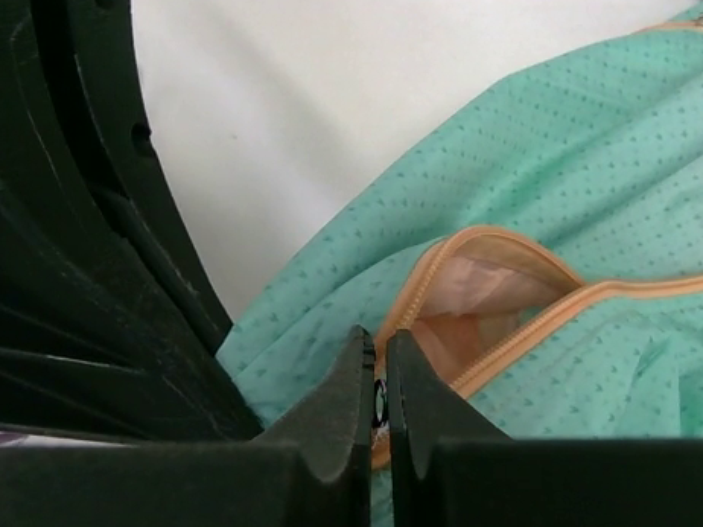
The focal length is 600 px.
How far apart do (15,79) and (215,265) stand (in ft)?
0.792

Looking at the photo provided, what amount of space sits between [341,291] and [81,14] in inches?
3.47

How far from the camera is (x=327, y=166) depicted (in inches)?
13.13

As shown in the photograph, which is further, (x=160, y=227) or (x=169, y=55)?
(x=169, y=55)

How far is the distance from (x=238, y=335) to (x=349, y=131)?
19.5 centimetres

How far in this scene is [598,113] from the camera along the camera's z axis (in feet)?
0.760

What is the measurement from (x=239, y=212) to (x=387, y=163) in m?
0.091

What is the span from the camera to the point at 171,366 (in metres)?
0.146

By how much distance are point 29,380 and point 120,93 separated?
0.071 meters

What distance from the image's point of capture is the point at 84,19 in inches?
4.89

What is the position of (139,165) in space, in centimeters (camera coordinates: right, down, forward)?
(-4.9, -2.3, 14.1)

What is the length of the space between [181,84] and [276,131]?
80mm

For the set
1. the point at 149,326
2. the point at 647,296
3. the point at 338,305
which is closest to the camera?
the point at 149,326

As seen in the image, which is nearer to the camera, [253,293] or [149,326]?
[149,326]

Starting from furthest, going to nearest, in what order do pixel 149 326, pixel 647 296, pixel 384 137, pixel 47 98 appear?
1. pixel 384 137
2. pixel 647 296
3. pixel 149 326
4. pixel 47 98

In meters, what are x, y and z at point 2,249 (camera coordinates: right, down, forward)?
(-0.075, -0.003, 0.132)

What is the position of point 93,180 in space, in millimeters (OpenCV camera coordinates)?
(-57, -19, 136)

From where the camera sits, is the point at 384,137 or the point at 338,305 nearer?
the point at 338,305

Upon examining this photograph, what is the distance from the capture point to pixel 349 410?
9.3cm

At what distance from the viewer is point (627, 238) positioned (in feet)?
0.766

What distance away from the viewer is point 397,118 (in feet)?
1.062

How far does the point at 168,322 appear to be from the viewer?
0.471 ft

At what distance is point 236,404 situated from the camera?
0.514 ft
